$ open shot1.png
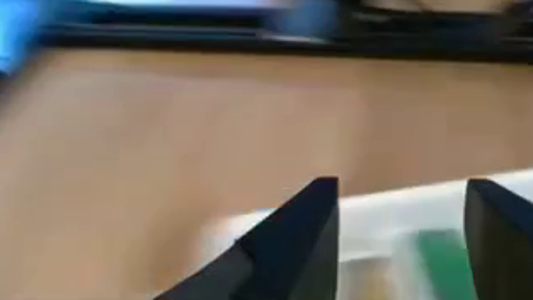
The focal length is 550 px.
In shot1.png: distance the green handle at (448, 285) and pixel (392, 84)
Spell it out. twenty-four centimetres
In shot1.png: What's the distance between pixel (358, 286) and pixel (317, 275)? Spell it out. thirty centimetres
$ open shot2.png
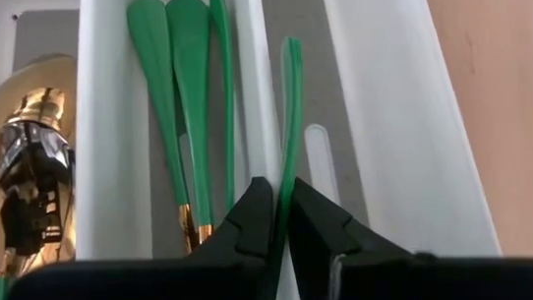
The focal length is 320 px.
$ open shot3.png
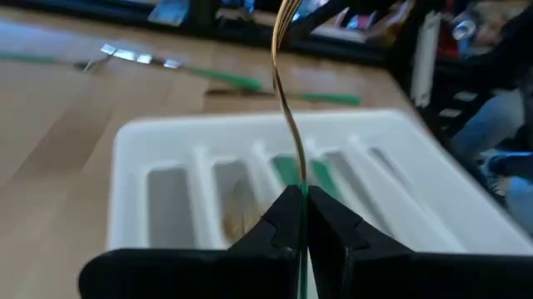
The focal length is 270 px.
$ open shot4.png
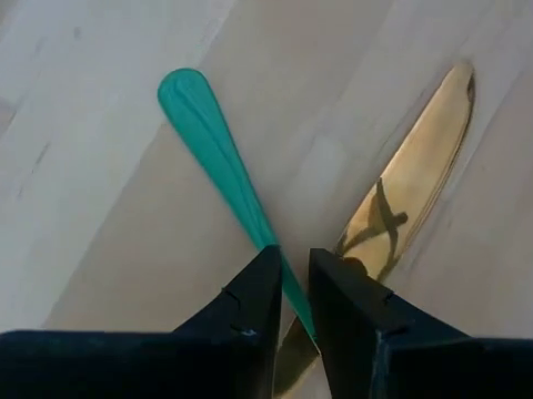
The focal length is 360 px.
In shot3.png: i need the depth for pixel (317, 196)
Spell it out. nine centimetres
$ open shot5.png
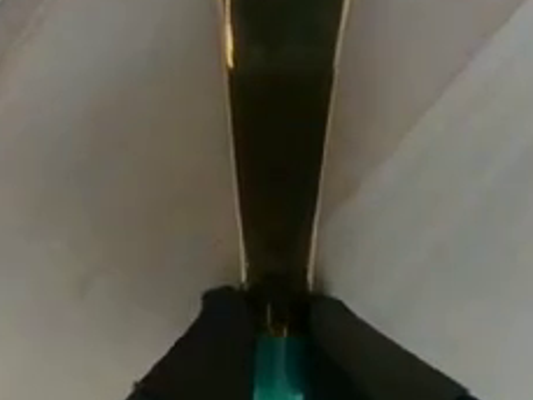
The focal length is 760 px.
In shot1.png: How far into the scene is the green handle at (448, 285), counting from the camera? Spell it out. thirty-four centimetres
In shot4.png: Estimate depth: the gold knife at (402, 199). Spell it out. eleven centimetres
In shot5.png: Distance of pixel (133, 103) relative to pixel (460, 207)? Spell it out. four centimetres
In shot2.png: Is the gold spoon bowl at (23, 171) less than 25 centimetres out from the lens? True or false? true
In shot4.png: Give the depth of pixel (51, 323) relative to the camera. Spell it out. eleven centimetres
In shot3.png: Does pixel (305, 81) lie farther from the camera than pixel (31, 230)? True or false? true
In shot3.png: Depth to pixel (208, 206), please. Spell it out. twenty-three centimetres
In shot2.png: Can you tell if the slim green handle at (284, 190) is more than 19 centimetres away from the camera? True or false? false
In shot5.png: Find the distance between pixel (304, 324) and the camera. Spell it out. ten centimetres
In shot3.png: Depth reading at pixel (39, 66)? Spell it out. thirty-three centimetres
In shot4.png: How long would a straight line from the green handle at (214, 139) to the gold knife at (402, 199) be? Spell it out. six centimetres
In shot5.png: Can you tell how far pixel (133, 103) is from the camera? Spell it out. eight centimetres
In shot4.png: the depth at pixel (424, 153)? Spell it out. eleven centimetres
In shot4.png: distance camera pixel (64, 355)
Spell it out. three centimetres
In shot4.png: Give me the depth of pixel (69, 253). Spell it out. eleven centimetres
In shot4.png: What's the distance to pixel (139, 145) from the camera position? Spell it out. eleven centimetres
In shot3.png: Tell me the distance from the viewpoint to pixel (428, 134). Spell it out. thirty-nine centimetres
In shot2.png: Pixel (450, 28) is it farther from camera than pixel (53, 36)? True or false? true
